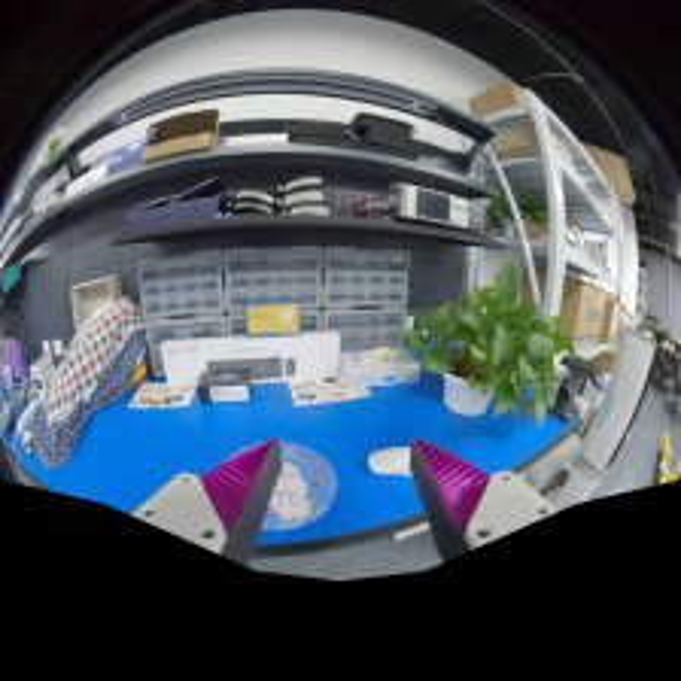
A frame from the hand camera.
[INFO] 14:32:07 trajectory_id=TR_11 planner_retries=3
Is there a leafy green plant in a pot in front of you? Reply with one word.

Yes

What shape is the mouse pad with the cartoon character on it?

The mouse pad is round.

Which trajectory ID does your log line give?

TR_11

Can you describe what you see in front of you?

I see a workbench with a bright blue top holding a potted plant, boxes, a patterned cloth and a computer mouse, with dark shelves and clear storage drawers behind it and my two gripper fingers in the foreground.

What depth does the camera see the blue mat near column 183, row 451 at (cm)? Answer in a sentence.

Its depth is about 44 cm.

